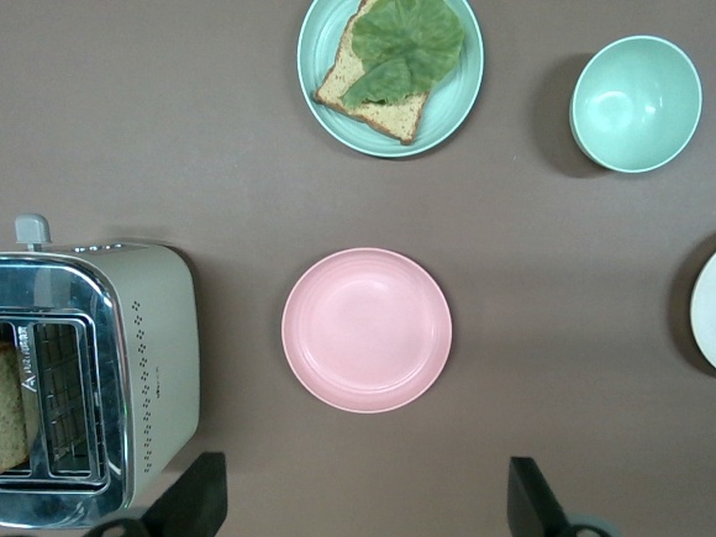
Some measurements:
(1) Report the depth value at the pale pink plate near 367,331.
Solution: 0.576 m
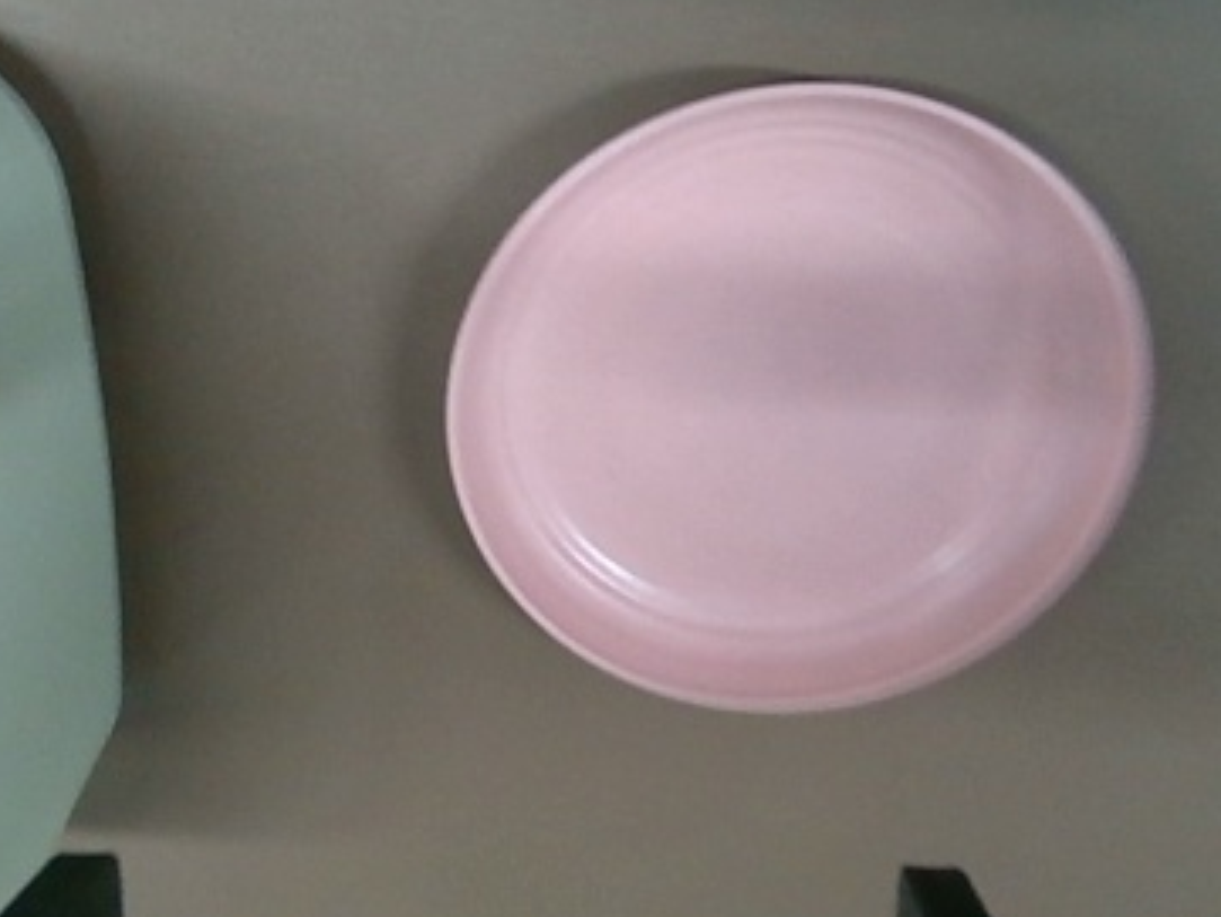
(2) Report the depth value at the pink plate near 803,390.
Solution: 0.390 m
